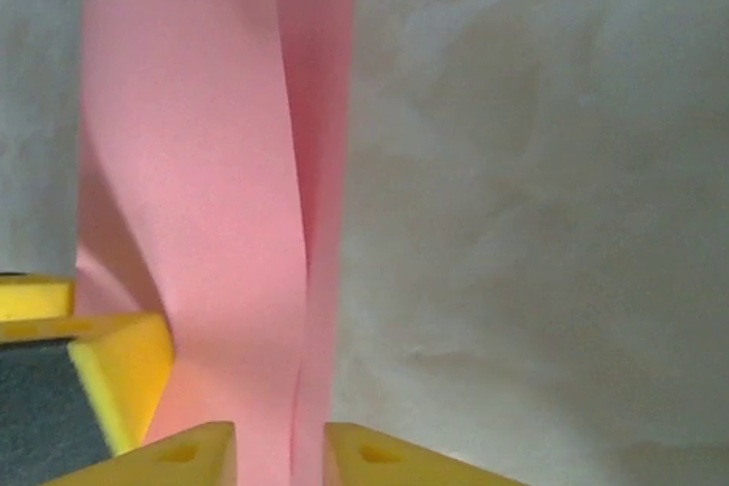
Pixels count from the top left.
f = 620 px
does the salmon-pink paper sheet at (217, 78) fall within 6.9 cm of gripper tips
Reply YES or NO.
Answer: NO.
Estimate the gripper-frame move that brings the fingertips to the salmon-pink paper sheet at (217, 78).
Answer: Left by 1.6 cm, up by 3.7 cm, forward by 8.9 cm.
